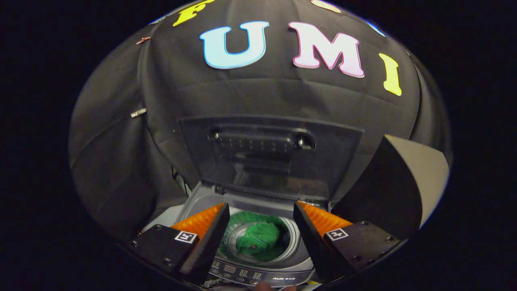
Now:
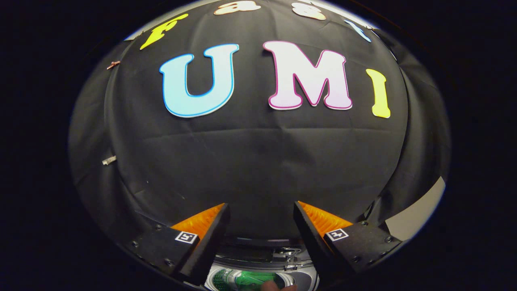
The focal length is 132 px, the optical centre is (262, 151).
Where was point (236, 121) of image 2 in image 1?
[266, 73]
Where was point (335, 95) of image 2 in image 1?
[349, 65]
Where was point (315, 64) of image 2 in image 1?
[331, 41]
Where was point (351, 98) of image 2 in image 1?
[363, 70]
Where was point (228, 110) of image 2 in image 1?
[259, 65]
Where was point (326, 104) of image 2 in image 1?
[341, 70]
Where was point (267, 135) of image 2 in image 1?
[290, 86]
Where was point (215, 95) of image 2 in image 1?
[250, 54]
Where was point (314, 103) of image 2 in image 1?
[330, 67]
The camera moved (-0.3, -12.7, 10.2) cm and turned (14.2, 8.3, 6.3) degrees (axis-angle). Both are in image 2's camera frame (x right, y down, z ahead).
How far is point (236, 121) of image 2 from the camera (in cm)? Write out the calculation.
Same point in image 1: (266, 73)
Lens distortion: too large to triangulate
Depth by eye ≈ 42.4 cm
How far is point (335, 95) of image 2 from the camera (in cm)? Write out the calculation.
Same point in image 1: (349, 65)
Lens distortion: too large to triangulate
Depth by eye ≈ 40.9 cm
